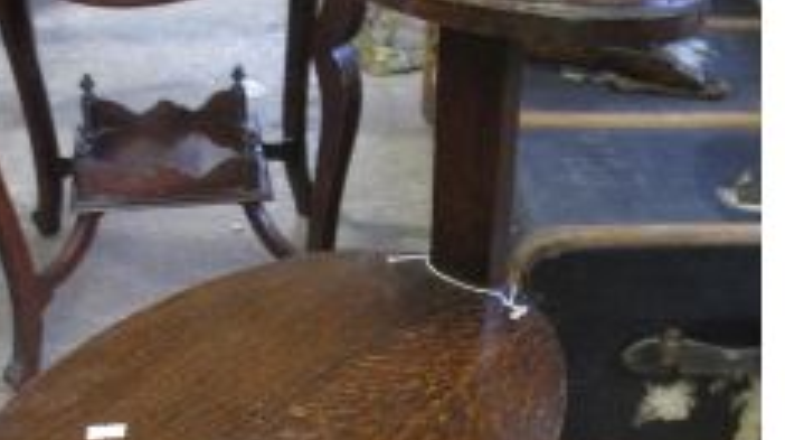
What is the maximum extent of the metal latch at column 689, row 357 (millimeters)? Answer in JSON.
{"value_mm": 163}
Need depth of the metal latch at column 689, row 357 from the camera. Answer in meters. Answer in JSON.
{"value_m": 1.992}
